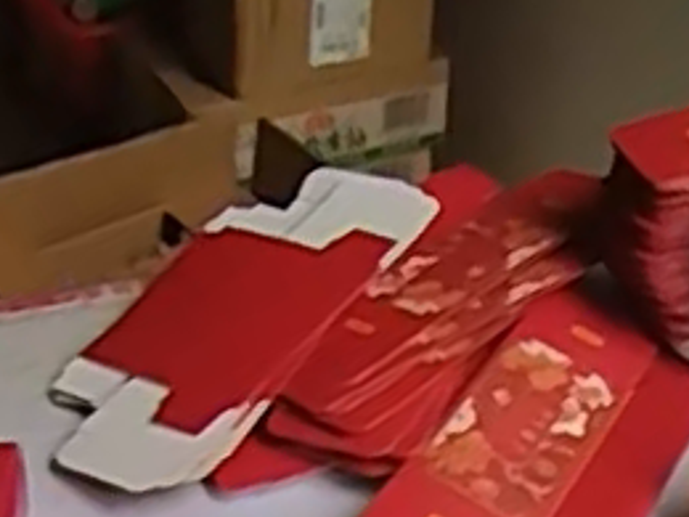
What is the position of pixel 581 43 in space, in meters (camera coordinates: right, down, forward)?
(0.305, -0.276, 1.880)

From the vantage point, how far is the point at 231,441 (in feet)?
1.709

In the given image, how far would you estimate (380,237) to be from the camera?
0.590 metres

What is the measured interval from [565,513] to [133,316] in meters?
0.193

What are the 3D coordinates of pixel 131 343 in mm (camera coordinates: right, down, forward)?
(-82, 32, 577)

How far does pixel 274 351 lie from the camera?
54.9 centimetres

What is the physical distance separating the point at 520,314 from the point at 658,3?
137.4 centimetres

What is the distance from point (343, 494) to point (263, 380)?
52mm

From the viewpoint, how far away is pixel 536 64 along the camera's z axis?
1891 mm

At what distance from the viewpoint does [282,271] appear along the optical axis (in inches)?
23.23

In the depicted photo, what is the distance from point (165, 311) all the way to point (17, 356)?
59 millimetres

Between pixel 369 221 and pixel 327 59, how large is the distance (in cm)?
119.7

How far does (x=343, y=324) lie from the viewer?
56.2 cm

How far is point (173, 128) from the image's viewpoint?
5.580 ft

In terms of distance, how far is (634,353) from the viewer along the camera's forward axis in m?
0.572

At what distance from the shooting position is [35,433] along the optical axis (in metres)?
0.542

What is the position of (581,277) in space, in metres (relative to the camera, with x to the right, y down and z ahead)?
(0.095, 0.007, 0.590)

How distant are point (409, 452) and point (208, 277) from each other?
133 mm
